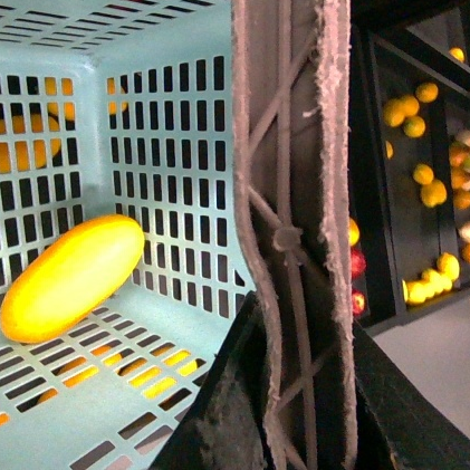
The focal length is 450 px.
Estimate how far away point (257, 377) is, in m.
0.071
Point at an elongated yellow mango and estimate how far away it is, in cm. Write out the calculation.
Location: (79, 271)
Opposite edges: (7, 336), (135, 221)
Size in pixels = sqrt((135 - 7)^2 + (336 - 221)^2) = 172 px
Actual size ≈ 11.6 cm
Depth = focal length * actual size / size in pixels = 450 * 11.6 / 172 = 30.3 cm
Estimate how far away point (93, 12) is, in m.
0.246
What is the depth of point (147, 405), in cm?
26.6
